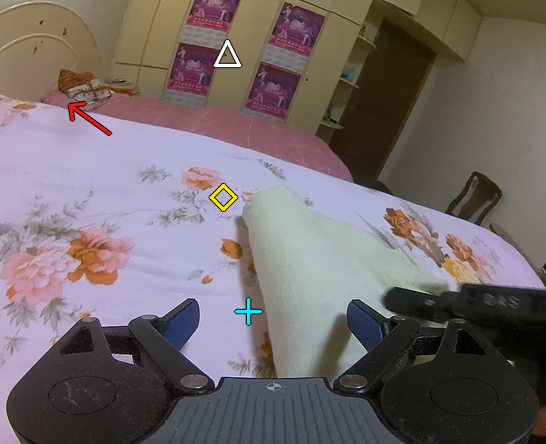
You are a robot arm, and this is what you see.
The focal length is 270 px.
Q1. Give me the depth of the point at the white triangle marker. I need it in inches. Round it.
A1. 76 inches

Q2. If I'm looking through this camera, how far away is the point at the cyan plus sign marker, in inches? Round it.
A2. 7 inches

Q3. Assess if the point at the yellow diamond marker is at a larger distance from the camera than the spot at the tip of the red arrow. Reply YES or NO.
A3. NO

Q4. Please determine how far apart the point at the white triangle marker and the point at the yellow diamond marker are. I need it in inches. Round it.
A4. 87 inches

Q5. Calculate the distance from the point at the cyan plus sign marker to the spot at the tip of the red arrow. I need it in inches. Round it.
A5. 64 inches

